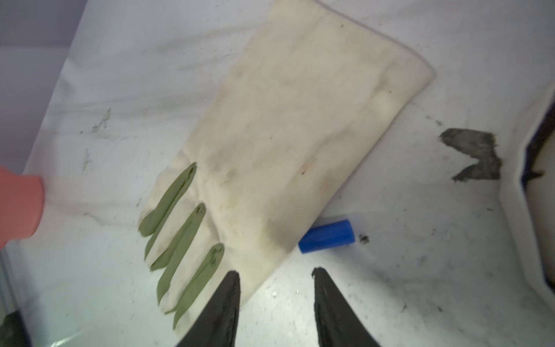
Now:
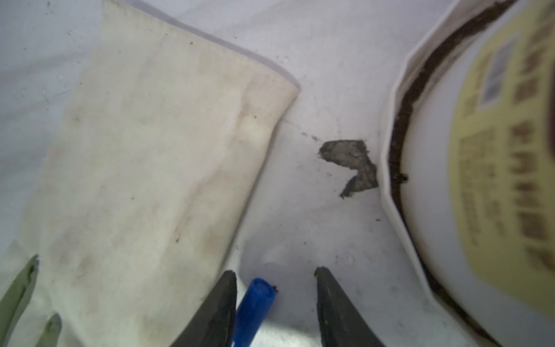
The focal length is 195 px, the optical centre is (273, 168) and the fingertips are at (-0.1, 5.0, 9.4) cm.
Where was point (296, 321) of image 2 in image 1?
[379, 270]
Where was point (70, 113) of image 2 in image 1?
[235, 70]
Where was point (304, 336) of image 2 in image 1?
[384, 285]
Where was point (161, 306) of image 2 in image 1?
[281, 216]
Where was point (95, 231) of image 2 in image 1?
[240, 154]
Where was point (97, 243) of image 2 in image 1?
[241, 162]
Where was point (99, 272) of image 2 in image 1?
[240, 181]
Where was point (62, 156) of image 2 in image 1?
[223, 99]
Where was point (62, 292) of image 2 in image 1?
[210, 189]
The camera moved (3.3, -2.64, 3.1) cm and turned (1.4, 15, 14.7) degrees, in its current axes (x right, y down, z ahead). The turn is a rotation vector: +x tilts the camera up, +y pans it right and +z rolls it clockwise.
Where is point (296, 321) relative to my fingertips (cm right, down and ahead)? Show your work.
Same point in image 1: (379, 270)
Lens distortion: small
With the camera's turn undone = (379, 270) rotated by (-1.4, -15, -14.7) degrees = (341, 243)
Shift in y = 243 - 321 = -78 px
Pixels from centre = 243 - 168 = 75 px
Depth = (focal length * move down - pixels from centre * move ahead) / shift = (195 * (-2.64) - 75 * 3.1) / (-78) = (-514.8 - 232.5) / (-78) = -747.3 / (-78) = 9.6 cm
Right of the camera ≈ 1.1 cm
Down from the camera ≈ 7.1 cm
Offset = (right, down, depth) - fingertips = (1.1, 7.1, 9.6) - (-0.1, 5.0, 9.4) = (1.2, 2.1, 0.2) cm
Between the fingers? no
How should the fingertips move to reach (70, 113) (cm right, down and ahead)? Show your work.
Same point in image 1: (235, 70)
Lens distortion: small
With the camera's turn undone = (235, 70) rotated by (-1.4, -15, -14.7) degrees = (153, 86)
Shift in x = 153 - 70 = 83 px
Pixels from centre = 153 - 273 = -120 px
Depth = (focal length * move right - pixels from centre * move ahead) / shift = (195 * 3.3 - (-120) * 3.1) / 83 = (643.5 - (-372)) / 83 = 1015.5 / 83 = 12.2 cm
Right of the camera ≈ -12.8 cm
Down from the camera ≈ -3.2 cm
Offset = (right, down, depth) - fingertips = (-12.8, -3.2, 12.2) - (-0.1, 5.0, 9.4) = (-12.7, -8.2, 2.8) cm
Between the fingers? no
